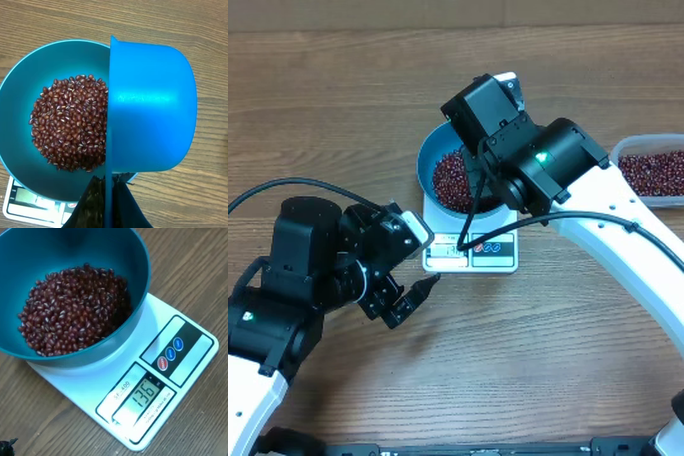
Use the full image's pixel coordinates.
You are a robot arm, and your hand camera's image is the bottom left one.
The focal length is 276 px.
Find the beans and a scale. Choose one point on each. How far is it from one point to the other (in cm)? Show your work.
Beans: at (75, 308), depth ≈ 27.8 cm
Scale: at (90, 390), depth ≈ 28.3 cm
Gap across the image ≈ 8.5 cm
Depth gap = 28.3 - 27.8 = 0.5 cm
Straight-line distance = √(gap across the image² + depth gap²) = √(8.5² + 0.5²) = 8.5 cm
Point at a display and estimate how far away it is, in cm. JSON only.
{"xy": [145, 391], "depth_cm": 28.3}
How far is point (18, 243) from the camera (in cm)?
27.9
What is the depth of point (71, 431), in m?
0.289
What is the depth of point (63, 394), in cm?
28.6
